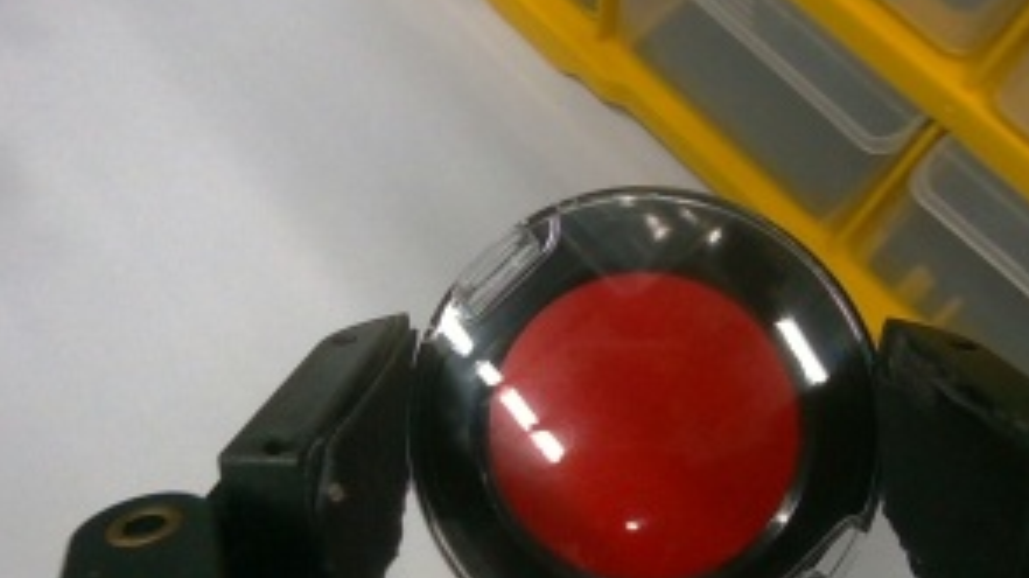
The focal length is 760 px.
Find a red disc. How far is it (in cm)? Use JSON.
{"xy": [645, 394], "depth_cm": 8.7}
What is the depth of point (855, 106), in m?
0.201
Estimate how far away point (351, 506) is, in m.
0.076
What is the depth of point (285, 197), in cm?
30.2
